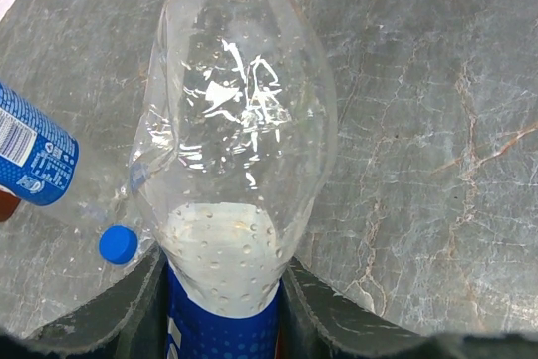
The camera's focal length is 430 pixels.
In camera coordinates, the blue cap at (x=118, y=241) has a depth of 34.1 centimeters.
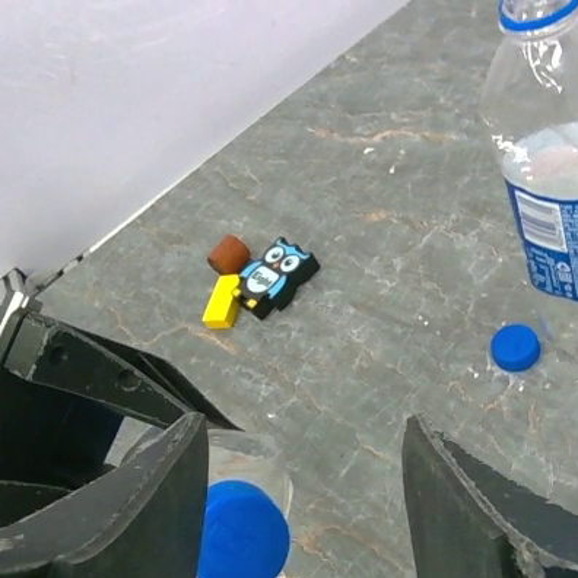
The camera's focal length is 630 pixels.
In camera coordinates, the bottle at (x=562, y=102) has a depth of 24.6 centimeters.
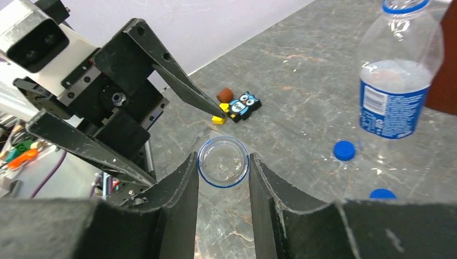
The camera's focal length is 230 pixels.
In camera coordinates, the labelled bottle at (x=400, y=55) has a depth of 20.3 centimeters.
